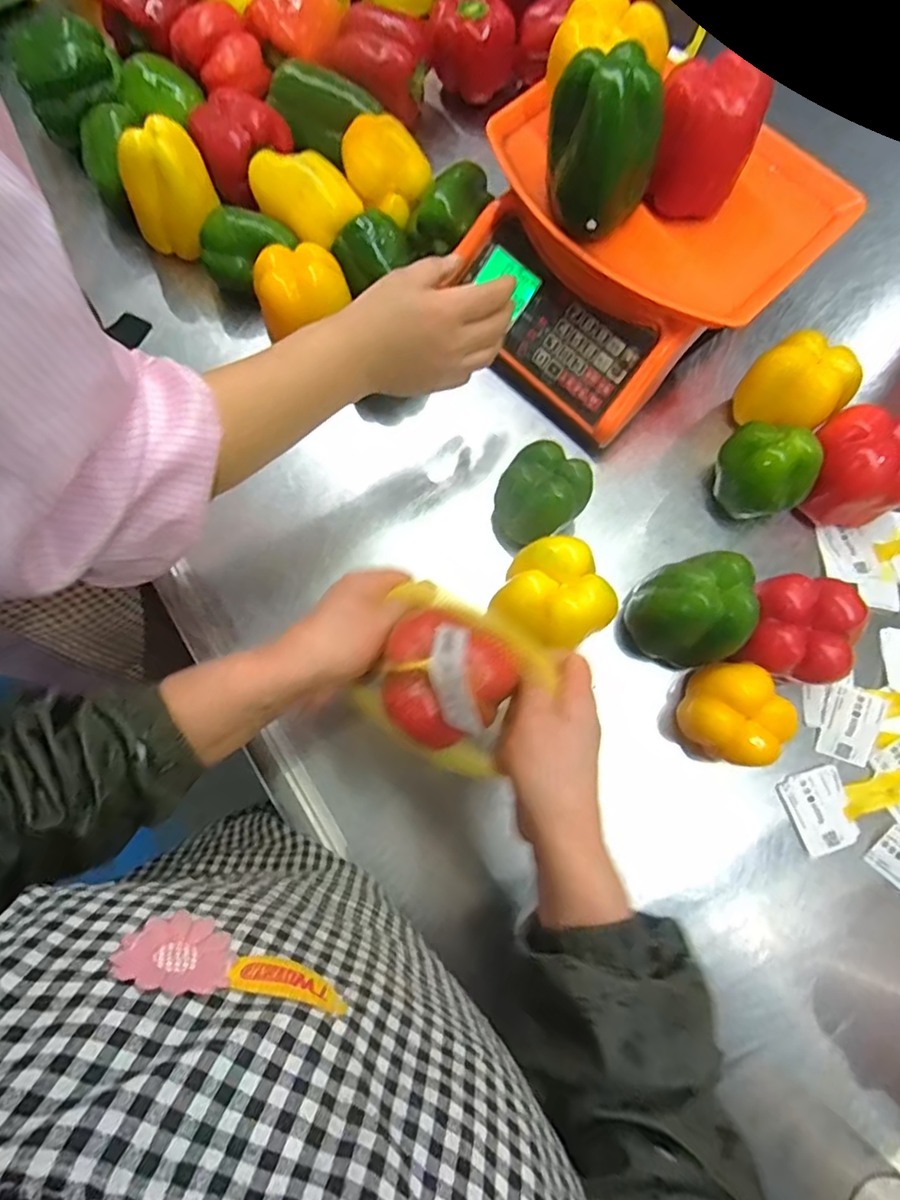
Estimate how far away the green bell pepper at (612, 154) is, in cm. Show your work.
Endpoints: (614, 46), (601, 239)
Actual span ~ 14.6 cm
Apparent span = sqrt((614 - 601)**2 + (239 - 46)**2) = 193 px
Focal length ~ 590 px
Depth = focal length * actual span / apparent span = 590 * 14.6 / 193 = 44.6 cm
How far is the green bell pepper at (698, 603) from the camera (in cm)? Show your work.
Endpoints: (621, 611), (760, 611)
Actual span ~ 11.4 cm
Apparent span = 760 - 621 = 139 px
Depth = focal length * actual span / apparent span = 590 * 11.4 / 139 = 48.4 cm
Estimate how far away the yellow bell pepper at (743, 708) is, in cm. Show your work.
Endpoints: (673, 715), (798, 715)
Actual span ~ 10.1 cm
Apparent span = 798 - 673 = 125 px
Depth = focal length * actual span / apparent span = 590 * 10.1 / 125 = 47.7 cm
